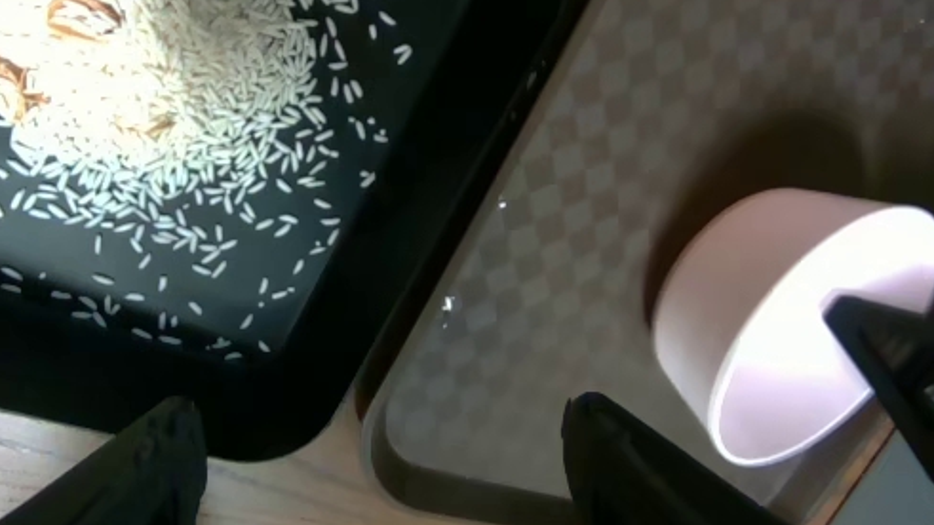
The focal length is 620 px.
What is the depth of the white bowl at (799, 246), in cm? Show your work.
Actual size ~ 11.0 cm
Opposite edges: (690, 408), (893, 205)
Size in pixels = sqrt((893 - 690)**2 + (408 - 205)**2) = 287 px
Distance from the camera = focal length * actual size / size in pixels = 620 * 11.0 / 287 = 23.8 cm
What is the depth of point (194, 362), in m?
0.221
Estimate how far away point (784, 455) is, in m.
0.281
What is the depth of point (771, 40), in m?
0.250
